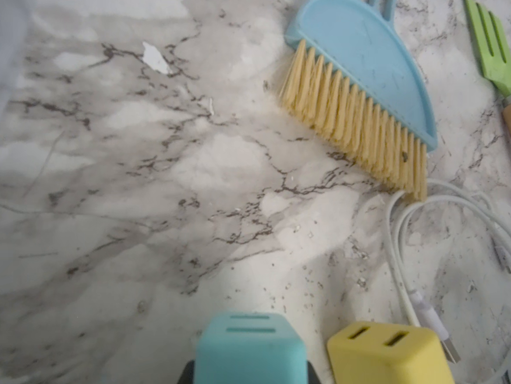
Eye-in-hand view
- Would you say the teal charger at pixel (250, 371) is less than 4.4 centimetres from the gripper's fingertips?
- Yes.
